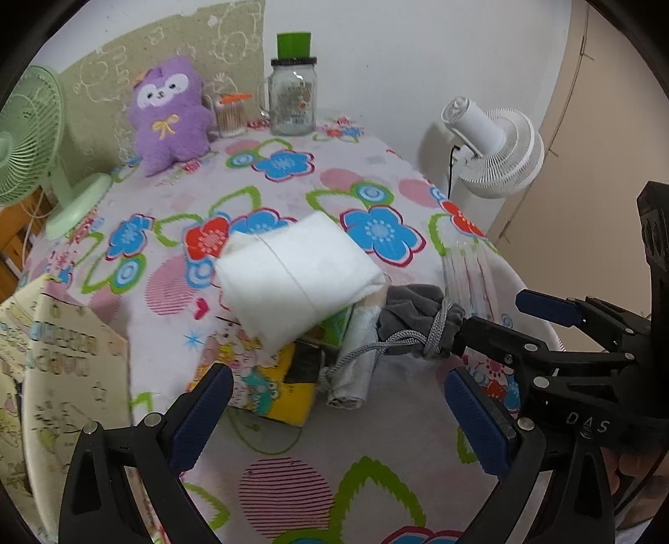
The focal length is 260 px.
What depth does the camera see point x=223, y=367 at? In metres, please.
about 0.101 metres
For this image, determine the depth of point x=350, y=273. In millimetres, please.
about 153 millimetres
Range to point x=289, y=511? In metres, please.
about 0.109 metres
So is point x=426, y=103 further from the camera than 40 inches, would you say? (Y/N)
N
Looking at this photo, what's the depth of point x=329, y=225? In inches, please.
about 6.6 inches
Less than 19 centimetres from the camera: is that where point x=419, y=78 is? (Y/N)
N
